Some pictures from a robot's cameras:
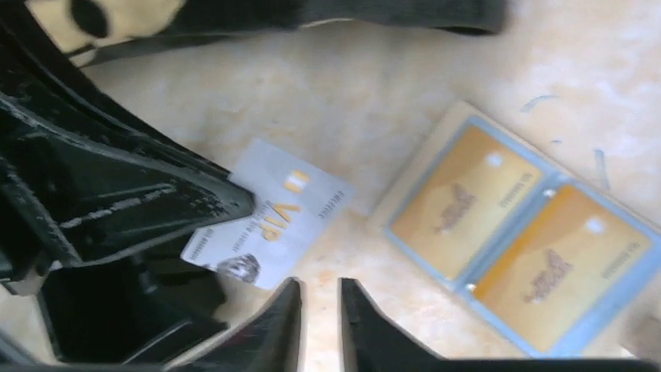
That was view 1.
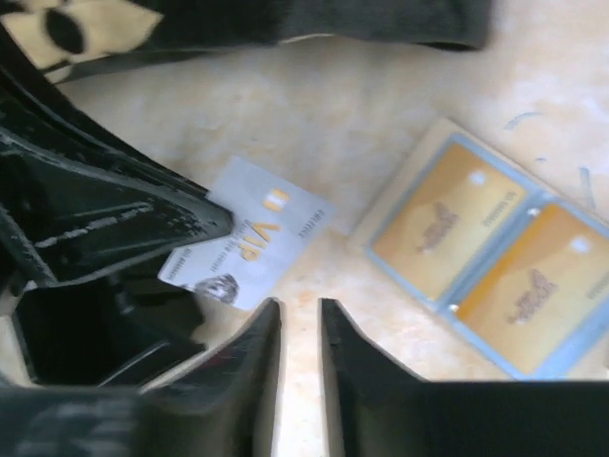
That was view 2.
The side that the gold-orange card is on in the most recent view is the right.
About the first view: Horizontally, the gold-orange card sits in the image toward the right.
